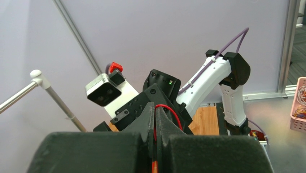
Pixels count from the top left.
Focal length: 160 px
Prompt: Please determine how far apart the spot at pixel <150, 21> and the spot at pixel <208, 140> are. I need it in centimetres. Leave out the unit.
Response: 81

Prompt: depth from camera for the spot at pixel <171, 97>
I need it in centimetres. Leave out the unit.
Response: 32

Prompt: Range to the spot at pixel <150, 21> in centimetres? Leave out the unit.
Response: 77

